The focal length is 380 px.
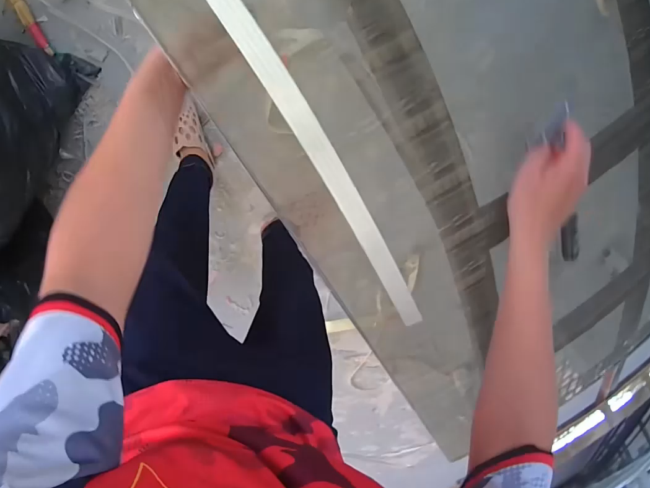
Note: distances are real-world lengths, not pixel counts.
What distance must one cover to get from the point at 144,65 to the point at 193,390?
404mm

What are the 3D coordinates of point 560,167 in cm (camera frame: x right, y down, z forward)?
(24.4, -6.7, 32.9)

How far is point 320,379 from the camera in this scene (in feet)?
2.110

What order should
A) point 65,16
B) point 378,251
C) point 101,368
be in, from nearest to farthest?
point 101,368
point 378,251
point 65,16

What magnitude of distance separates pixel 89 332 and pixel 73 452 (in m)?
0.097

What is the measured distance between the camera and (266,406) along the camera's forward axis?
0.487 meters

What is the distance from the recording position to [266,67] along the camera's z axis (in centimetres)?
30.3

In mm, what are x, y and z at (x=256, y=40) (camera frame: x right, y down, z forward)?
(-55, -173, 288)

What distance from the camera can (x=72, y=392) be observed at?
18.5cm

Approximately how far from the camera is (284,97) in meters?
0.320

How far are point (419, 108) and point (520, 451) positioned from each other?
34.8cm

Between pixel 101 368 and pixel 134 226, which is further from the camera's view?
pixel 134 226

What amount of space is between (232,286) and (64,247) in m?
1.091

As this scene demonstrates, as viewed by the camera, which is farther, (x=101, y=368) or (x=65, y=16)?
(x=65, y=16)

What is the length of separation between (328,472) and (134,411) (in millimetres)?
258

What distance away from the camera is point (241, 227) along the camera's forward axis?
3.992ft

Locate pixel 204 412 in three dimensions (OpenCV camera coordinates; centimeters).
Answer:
(-14.6, 22.2, 44.2)

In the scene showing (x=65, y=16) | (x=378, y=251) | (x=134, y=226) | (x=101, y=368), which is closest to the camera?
(x=101, y=368)

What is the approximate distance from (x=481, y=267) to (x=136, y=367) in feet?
1.548

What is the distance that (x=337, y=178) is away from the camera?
36.8 cm

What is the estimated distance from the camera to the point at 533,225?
339 mm

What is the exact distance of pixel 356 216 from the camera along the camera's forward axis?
1.295ft
